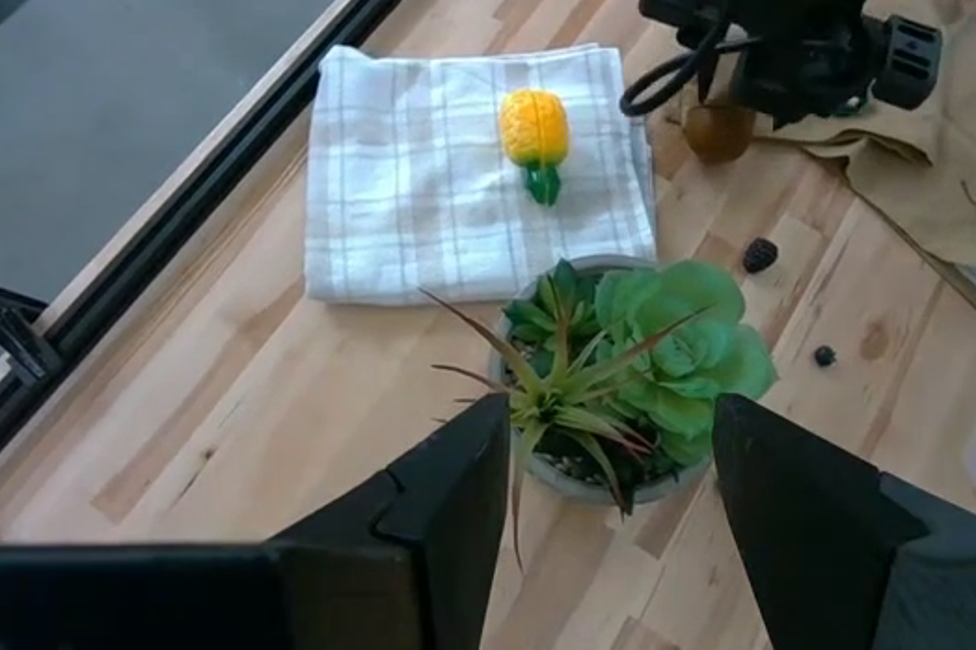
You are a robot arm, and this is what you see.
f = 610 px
Query: Would panning the wrist camera slightly right bring the dark berry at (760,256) nearer the image centre?
Result: yes
Query: Which way, left or right, should a helper shove the dark berry, as seen by the camera, so the gap between it and the gripper shrinks?
Result: left
Query: In a depth map coloured red for near and blue for far, would the potted succulent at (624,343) be bluer than the dark berry?
Result: no
